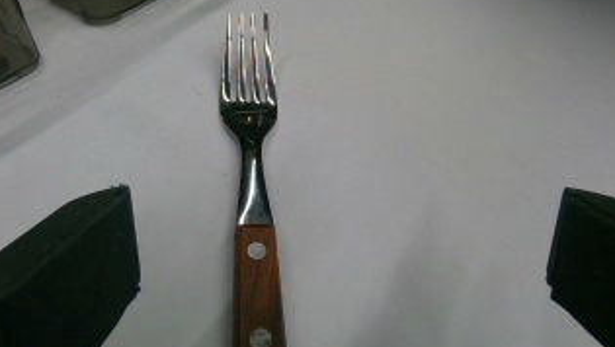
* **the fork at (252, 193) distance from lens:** 5.9 inches
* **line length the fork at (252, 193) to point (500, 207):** 3.8 inches
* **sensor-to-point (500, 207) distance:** 6.6 inches
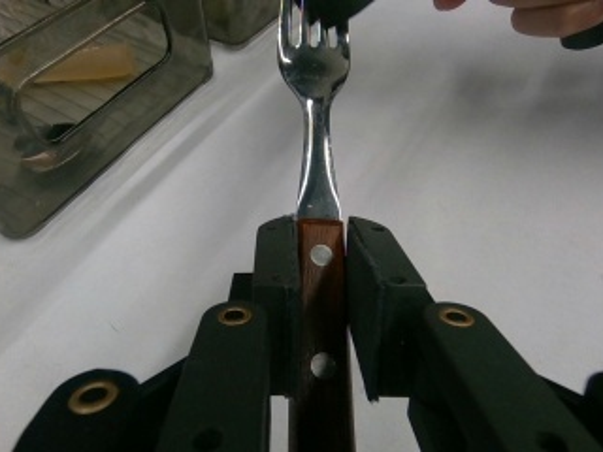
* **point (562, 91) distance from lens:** 9.9 inches
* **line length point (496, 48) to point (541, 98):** 2.1 inches
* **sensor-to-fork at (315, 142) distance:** 4.4 inches
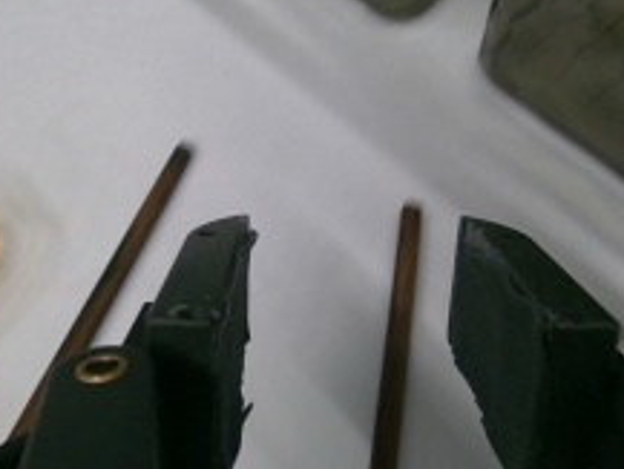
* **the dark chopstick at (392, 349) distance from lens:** 5.2 inches
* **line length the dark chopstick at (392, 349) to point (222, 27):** 3.9 inches
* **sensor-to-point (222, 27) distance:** 6.8 inches
